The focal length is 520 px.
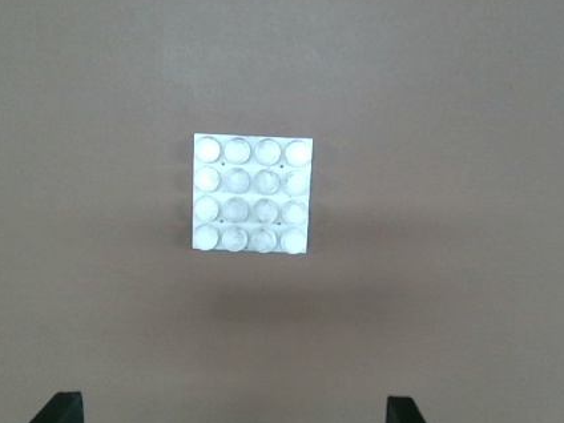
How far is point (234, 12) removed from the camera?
53.6cm

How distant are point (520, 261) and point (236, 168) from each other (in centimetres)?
33.9

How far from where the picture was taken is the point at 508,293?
0.593 meters

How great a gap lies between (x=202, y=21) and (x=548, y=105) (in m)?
0.380

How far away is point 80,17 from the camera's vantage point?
0.533m

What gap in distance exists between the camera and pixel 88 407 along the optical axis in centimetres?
61.0

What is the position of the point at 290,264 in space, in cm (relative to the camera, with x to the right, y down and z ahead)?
(1.0, 6.0, 58.6)

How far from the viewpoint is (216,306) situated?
59.2cm

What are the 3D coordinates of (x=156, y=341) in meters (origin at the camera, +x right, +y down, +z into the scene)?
(-0.147, 0.152, 0.597)

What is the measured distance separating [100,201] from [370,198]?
11.79 inches

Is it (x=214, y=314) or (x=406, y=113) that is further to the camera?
(x=214, y=314)

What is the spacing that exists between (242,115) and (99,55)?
0.163 metres

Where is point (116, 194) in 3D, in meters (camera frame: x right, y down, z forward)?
(-0.184, -0.018, 0.567)

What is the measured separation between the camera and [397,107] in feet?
1.823

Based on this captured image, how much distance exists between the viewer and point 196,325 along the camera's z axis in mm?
595

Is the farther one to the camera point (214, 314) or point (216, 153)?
point (214, 314)

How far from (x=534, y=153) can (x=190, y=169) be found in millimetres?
376

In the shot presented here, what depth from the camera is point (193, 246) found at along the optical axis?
1.847ft

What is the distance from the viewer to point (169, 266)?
58.3 centimetres

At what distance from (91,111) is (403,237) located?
0.370m

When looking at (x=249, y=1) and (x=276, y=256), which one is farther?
(x=276, y=256)
